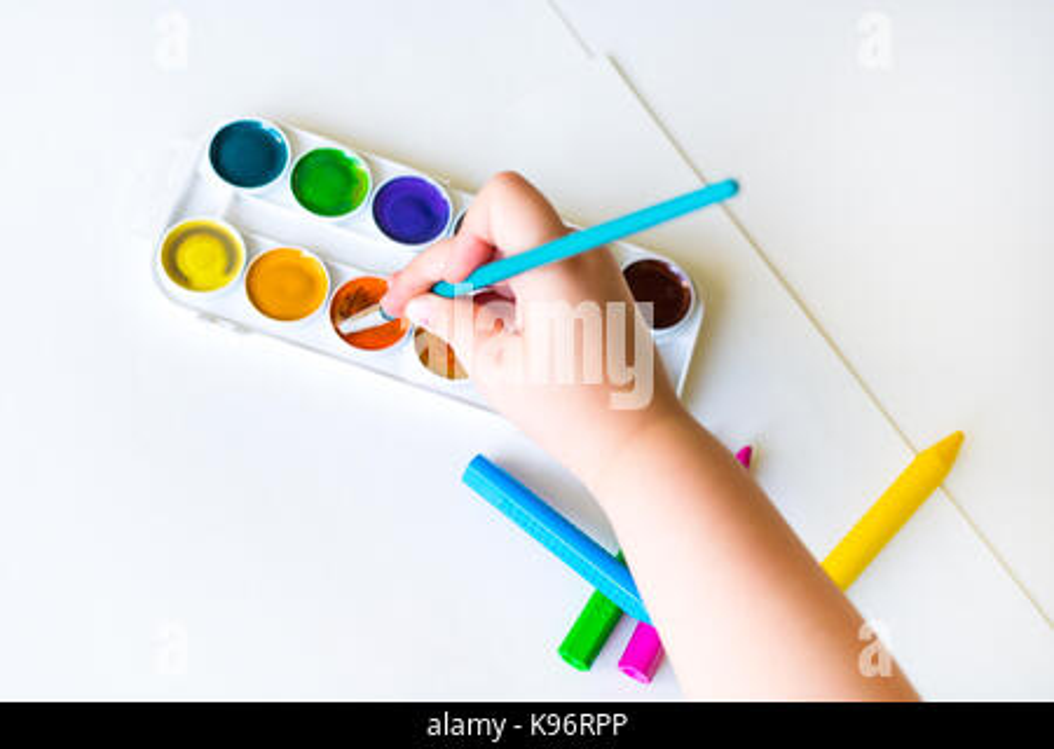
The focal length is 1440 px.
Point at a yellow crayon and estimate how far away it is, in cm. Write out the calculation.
Position in the image: (891, 511)
Opposite edges: (832, 579), (961, 434)
Apparent size = √((961 − 832)² + (579 − 434)²) = 194 px
Actual size ≈ 7.7 cm
Distance = focal length × actual size ÷ apparent size = 1440 × 7.7 ÷ 194 = 57.2 cm
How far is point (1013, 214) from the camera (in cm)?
62.1
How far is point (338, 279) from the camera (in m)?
0.57
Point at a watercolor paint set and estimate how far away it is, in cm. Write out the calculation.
Position in the image: (340, 253)
Opposite edges: (172, 211), (696, 333)
Apparent size = √((696 − 172)² + (333 − 211)²) = 538 px
Actual size ≈ 21.6 cm
Distance = focal length × actual size ÷ apparent size = 1440 × 21.6 ÷ 538 = 57.8 cm
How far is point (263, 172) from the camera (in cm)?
57.9
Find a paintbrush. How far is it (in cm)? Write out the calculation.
Position in the image: (563, 246)
Opposite edges: (343, 331), (736, 186)
Apparent size = √((736 − 343)² + (331 − 186)²) = 419 px
Actual size ≈ 12.6 cm
Distance = focal length × actual size ÷ apparent size = 1440 × 12.6 ÷ 419 = 43.3 cm
